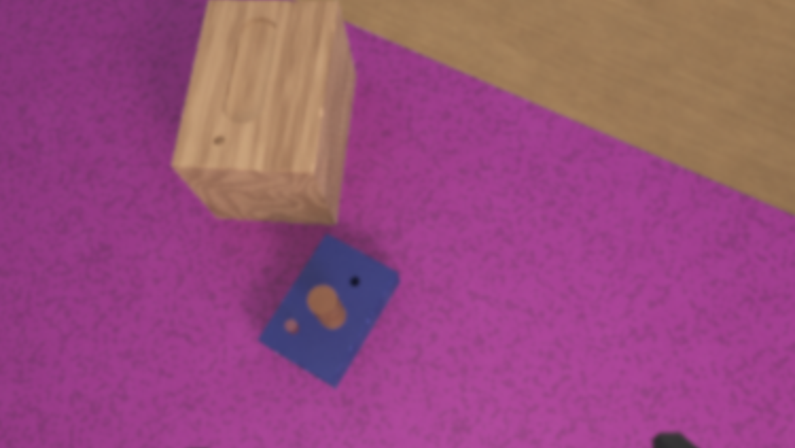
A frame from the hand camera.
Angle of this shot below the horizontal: 68°
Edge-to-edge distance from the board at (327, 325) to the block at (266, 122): 1.1 centimetres
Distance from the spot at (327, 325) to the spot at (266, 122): 10.3 centimetres
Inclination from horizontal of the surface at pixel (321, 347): 0°
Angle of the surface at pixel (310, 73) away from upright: 90°
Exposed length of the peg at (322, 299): 3.0 centimetres
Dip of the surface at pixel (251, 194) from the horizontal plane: 90°
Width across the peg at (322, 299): 1.4 centimetres
